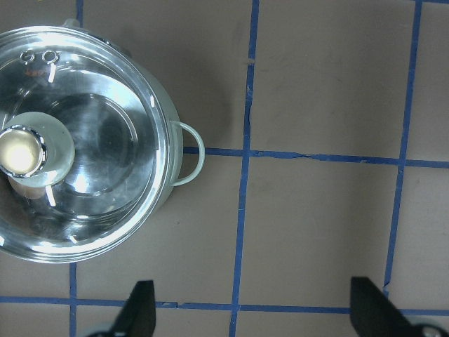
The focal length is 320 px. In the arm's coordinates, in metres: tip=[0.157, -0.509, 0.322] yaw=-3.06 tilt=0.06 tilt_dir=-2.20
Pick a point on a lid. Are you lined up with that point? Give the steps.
Lid: at (59, 73)
Spot straight below the gripper: (226, 198)
Gap right in the image ≈ -0.196 m
Gap up in the image ≈ 0.165 m
Image right, in the arm's axes = (cos(yaw), sin(yaw)) = (cos(-3.06), sin(-3.06)) = (-0.997, -0.082)
Image up, in the arm's axes = (-sin(yaw), cos(yaw)) = (0.082, -0.997)
Move = gap right * image right + gap up * image up = -0.196 * (-0.997, -0.082) + 0.165 * (0.082, -0.997) = (0.209, -0.148) m
Goal = tip + move = (0.157, -0.509) + (0.209, -0.148) = (0.366, -0.657) m
Length of the move = sqrt(0.209^2 + (-0.148)^2) = 0.256 m
Lined up (within 0.02 m)? 0.256 >= 0.02, so no
